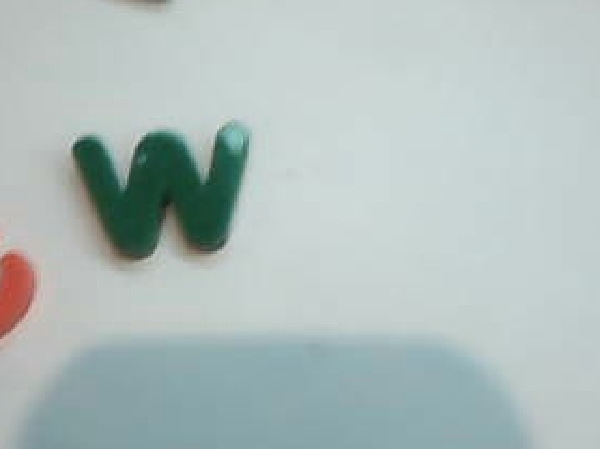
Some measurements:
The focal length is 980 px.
How far does the camera sit from pixel (x=302, y=110)? (Unit: cm)
18.7 centimeters

How far does the camera sit from pixel (x=454, y=114)? (Unit: cm)
18.7 centimeters

How far does the camera sit from pixel (x=484, y=106)? (Unit: cm)
18.8 centimeters

How far does the camera sit from pixel (x=446, y=411)? (Unit: cm)
16.6 centimeters

How far does the camera sit from pixel (x=93, y=308)? (Unit: cm)
17.2 centimeters

How far does the camera sit from pixel (x=353, y=200)? (Unit: cm)
18.0 centimeters

